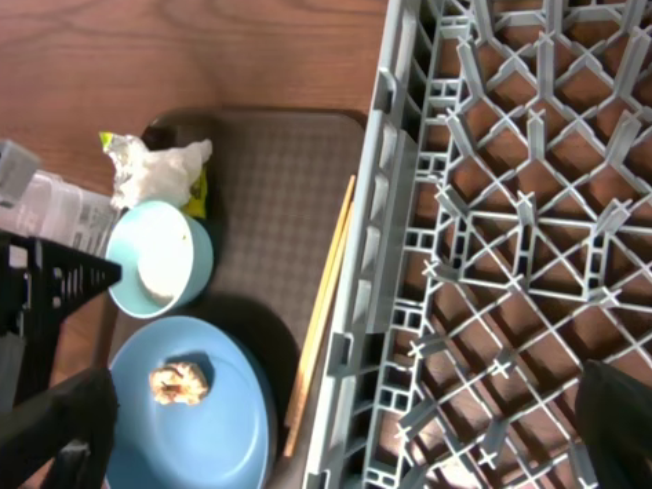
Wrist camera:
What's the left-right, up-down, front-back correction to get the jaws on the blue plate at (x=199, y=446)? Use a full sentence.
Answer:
To touch the blue plate, the robot must shift its gripper 15.3 centimeters to the left, 30.5 centimeters down and 24.7 centimeters forward.
